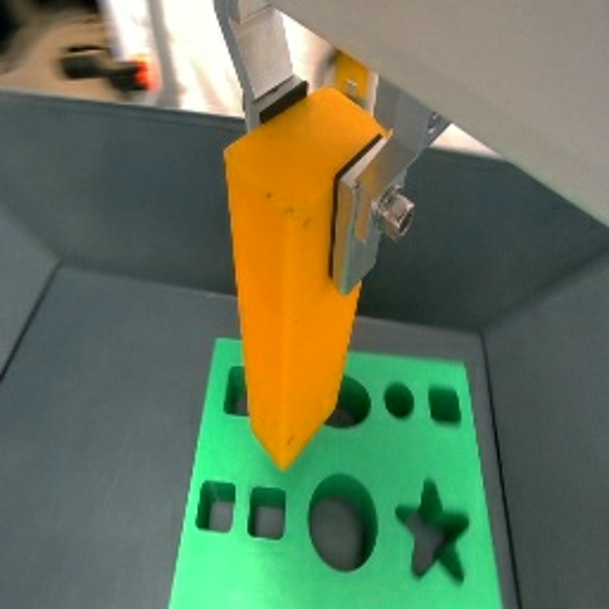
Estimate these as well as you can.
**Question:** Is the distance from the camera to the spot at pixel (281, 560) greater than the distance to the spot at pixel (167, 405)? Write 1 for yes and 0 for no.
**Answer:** 0

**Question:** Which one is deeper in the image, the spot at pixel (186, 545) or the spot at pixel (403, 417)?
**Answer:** spot at pixel (403, 417)

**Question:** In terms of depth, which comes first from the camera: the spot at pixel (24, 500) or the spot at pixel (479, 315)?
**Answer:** spot at pixel (24, 500)

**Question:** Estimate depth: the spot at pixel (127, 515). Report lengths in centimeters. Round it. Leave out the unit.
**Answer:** 32

